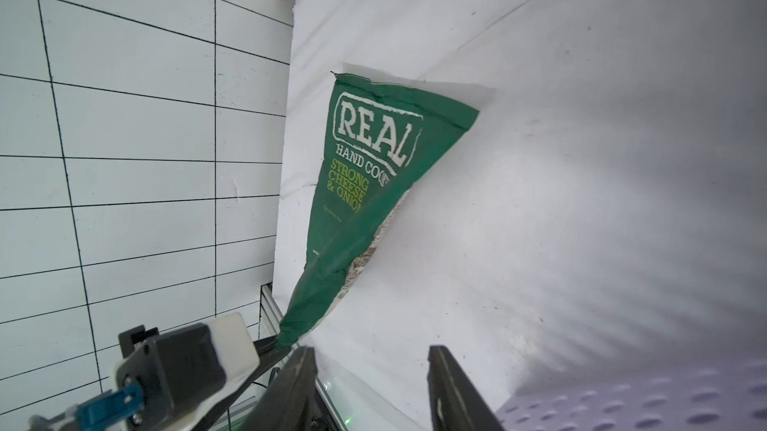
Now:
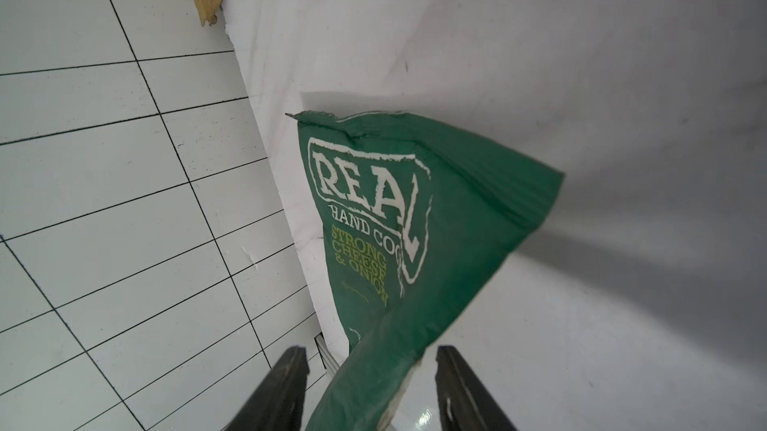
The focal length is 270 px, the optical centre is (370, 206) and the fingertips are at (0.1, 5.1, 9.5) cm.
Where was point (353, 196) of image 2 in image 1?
[361, 137]
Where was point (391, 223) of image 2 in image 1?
[383, 155]
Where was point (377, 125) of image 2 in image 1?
[395, 92]
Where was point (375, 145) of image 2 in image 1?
[391, 103]
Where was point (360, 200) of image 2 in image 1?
[365, 140]
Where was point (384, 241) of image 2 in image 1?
[372, 169]
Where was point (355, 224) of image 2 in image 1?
[353, 159]
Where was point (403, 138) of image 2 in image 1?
[409, 102]
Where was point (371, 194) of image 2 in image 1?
[375, 135]
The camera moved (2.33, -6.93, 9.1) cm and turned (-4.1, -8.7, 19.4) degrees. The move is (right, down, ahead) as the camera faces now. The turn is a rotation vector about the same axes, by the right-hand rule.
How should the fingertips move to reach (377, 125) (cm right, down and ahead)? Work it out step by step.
In image 1: (395, 92)
Lens distortion: small, but non-square pixels can throw off triangulation
Estimated depth ≈ 13.3 cm
Right of the camera ≈ 0.3 cm
Down from the camera ≈ -3.7 cm
Offset = (right, down, depth) - fingertips = (0.3, -3.7, 13.3) - (0.1, 5.1, 9.5) = (0.2, -8.8, 3.8) cm
Between the fingers? no
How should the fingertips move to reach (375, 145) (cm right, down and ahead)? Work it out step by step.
In image 1: (391, 103)
Lens distortion: small, but non-square pixels can throw off triangulation
Estimated depth ≈ 13.5 cm
Right of the camera ≈ 0.2 cm
Down from the camera ≈ -2.8 cm
Offset = (right, down, depth) - fingertips = (0.2, -2.8, 13.5) - (0.1, 5.1, 9.5) = (0.1, -7.9, 4.0) cm
Between the fingers? no
